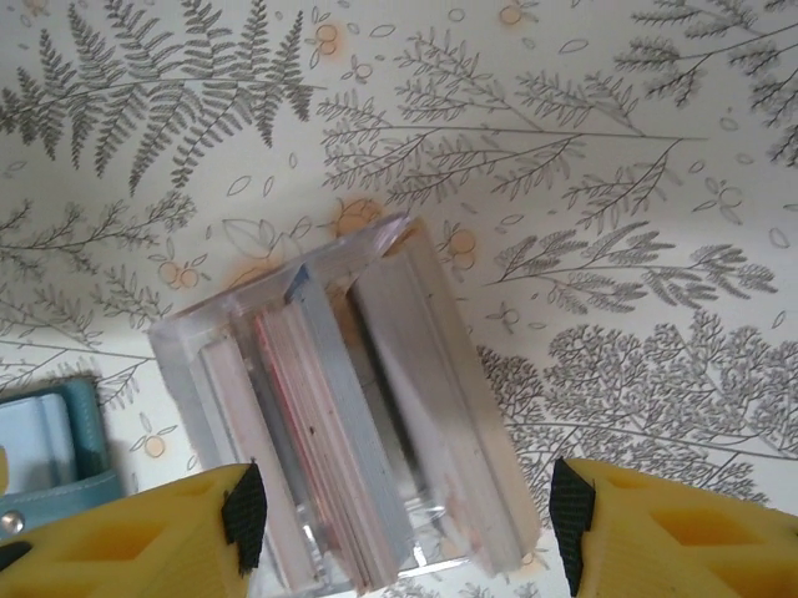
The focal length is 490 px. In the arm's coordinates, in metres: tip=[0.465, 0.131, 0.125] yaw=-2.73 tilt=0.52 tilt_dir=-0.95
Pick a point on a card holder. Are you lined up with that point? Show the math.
Card holder: at (26, 511)
Where the gripper would land: (436, 401)
Offset right in the image ≈ -0.169 m
Offset up in the image ≈ -0.043 m
Image right, in the arm's axes = (cos(yaw), sin(yaw)) = (cos(-2.73), sin(-2.73)) = (-0.916, -0.400)
Image up, in the arm's axes = (-sin(yaw), cos(yaw)) = (0.400, -0.916)
Move = offset right · image right + offset up · image up = -0.169 · (-0.916, -0.400) + (-0.043) · (0.400, -0.916) = (0.138, 0.107) m
Target = tip + move = (0.465, 0.131) + (0.138, 0.107) = (0.603, 0.238) m
Length of the move = √(0.138² + 0.107²) = 0.175 m
Lined up (within 0.02 m)? 0.175 ≥ 0.02, so no
